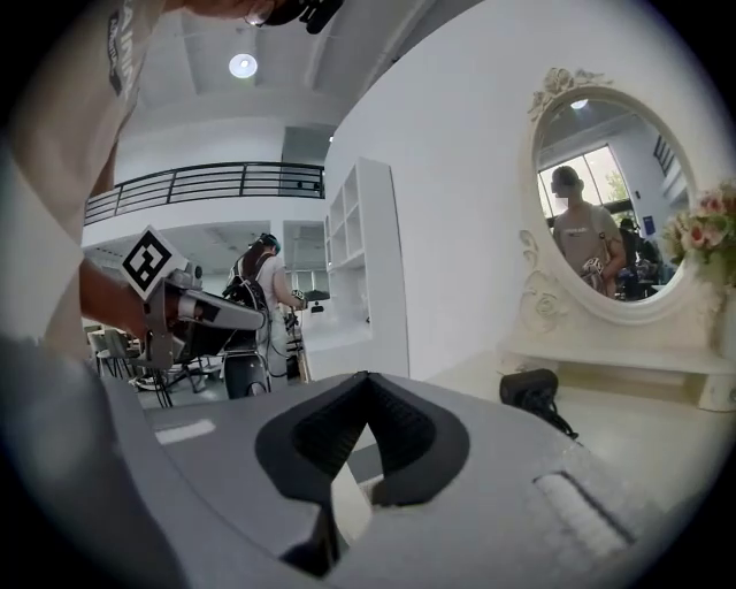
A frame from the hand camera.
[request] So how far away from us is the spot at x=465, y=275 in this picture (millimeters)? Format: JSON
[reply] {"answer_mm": 658}
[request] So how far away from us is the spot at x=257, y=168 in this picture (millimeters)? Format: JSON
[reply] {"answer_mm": 2475}
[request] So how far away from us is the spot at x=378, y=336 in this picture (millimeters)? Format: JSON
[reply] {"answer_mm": 953}
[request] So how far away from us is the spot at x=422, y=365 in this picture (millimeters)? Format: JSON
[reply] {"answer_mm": 922}
